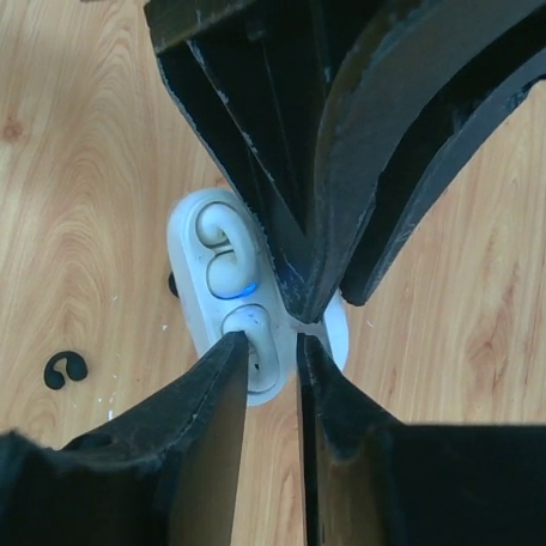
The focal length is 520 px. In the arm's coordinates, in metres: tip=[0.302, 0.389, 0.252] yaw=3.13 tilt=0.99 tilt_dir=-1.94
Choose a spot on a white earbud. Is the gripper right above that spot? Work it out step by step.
White earbud: pixel (222, 232)
Spot straight below the gripper: (268, 346)
Gap right in the picture ≈ -0.014 m
Gap up in the picture ≈ 0.033 m
Picture right, in the arm's axes = (cos(yaw), sin(yaw)) = (cos(3.13), sin(3.13)) = (-1.000, 0.012)
Picture up, in the arm's axes = (-sin(yaw), cos(yaw)) = (-0.012, -1.000)
Move = gap right × picture right + gap up × picture up = -0.014 × (-1.000, 0.012) + 0.033 × (-0.012, -1.000) = (0.014, -0.033) m
Goal = tip + move = (0.302, 0.389) + (0.014, -0.033) = (0.316, 0.356) m
Distance to move = √(0.014² + (-0.033)²) = 0.036 m
Lined up (within 0.02 m)? 0.036 ≥ 0.02, so no
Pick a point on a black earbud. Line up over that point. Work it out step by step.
Black earbud: pixel (77, 371)
Spot straight below the gripper: (268, 346)
Gap right in the picture ≈ -0.033 m
Gap up in the picture ≈ -0.033 m
Picture right, in the arm's axes = (cos(yaw), sin(yaw)) = (cos(3.13), sin(3.13)) = (-1.000, 0.012)
Picture up, in the arm's axes = (-sin(yaw), cos(yaw)) = (-0.012, -1.000)
Move = gap right × picture right + gap up × picture up = -0.033 × (-1.000, 0.012) + (-0.033) × (-0.012, -1.000) = (0.033, 0.033) m
Goal = tip + move = (0.302, 0.389) + (0.033, 0.033) = (0.335, 0.422) m
Distance to move = √(0.033² + 0.033²) = 0.047 m
Lined up to begin with (within 0.02 m)? 0.047 ≥ 0.02, so no
